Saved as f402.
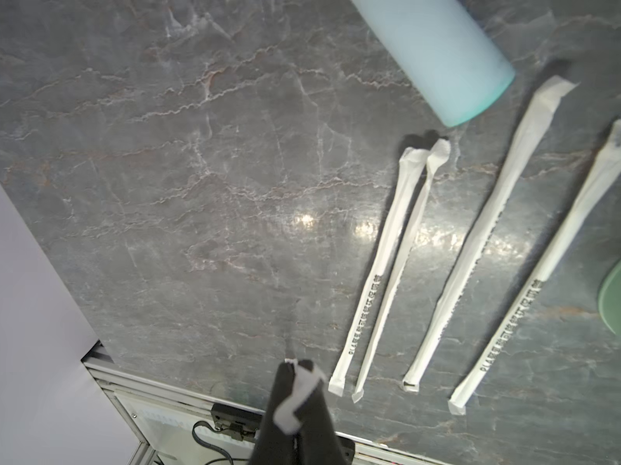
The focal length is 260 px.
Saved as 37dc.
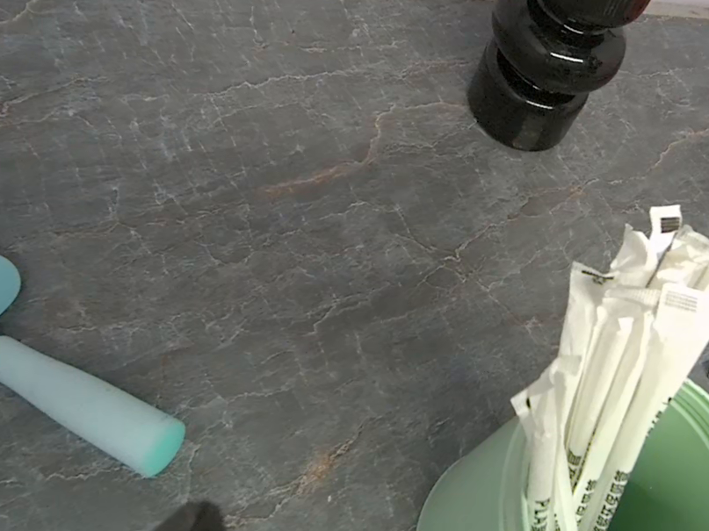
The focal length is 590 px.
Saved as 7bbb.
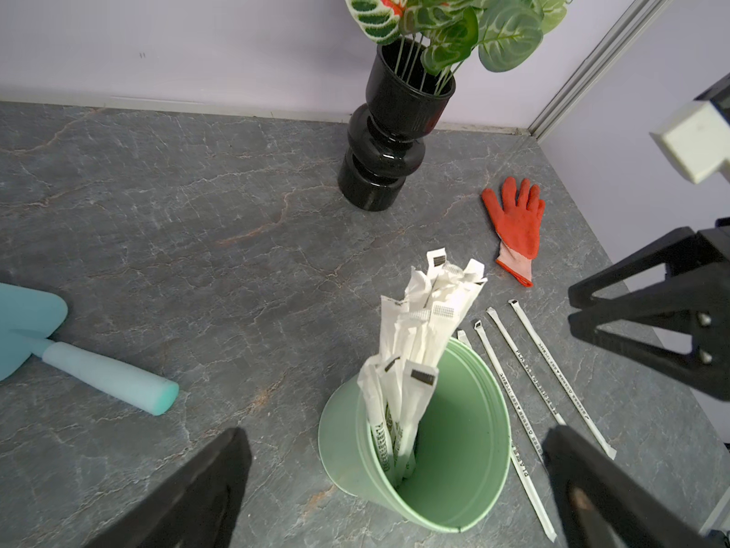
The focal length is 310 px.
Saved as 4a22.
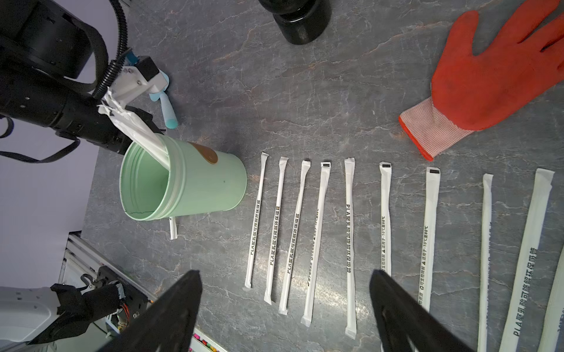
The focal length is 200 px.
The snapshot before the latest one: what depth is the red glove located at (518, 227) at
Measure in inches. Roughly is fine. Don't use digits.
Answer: twenty-one inches
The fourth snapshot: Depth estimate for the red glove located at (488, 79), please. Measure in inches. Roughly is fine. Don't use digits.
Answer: nine inches
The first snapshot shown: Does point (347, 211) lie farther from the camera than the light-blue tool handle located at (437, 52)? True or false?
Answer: true
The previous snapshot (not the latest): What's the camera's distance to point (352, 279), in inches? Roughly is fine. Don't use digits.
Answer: fifteen inches
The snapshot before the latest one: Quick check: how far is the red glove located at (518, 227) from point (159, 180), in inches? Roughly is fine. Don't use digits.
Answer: twenty-one inches
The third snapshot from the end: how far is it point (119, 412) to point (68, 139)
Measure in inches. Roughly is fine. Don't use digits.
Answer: seven inches
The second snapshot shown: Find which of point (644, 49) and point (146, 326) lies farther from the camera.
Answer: point (644, 49)
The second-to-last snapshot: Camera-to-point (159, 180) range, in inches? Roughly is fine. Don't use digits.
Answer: fifteen inches
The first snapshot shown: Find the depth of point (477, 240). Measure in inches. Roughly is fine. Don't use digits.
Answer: six inches
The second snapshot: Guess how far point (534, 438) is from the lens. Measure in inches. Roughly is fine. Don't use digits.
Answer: seven inches
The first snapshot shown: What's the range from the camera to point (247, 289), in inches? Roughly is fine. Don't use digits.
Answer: nine inches
